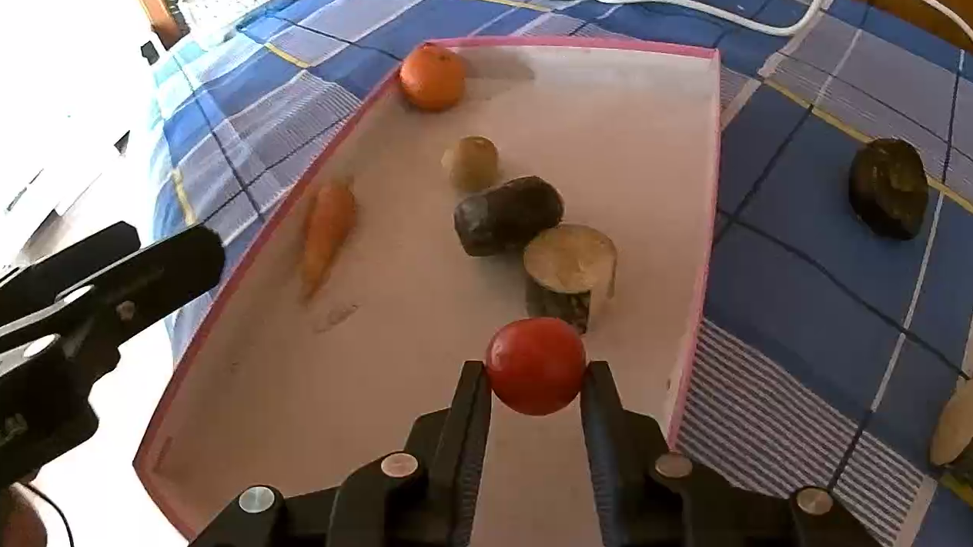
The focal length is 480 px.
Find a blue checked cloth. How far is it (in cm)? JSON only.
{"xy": [791, 251], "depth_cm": 18.8}
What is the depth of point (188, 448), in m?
0.159
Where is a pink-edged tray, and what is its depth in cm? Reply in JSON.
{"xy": [699, 297], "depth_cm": 14.4}
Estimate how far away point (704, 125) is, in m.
0.232
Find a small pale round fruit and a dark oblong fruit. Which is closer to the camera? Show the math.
Small pale round fruit: pixel (469, 162), depth ~ 21.7 cm
Dark oblong fruit: pixel (508, 214), depth ~ 17.4 cm
Compare the depths: 17.4 < 21.7
Closer to the camera: dark oblong fruit
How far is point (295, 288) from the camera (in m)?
0.212
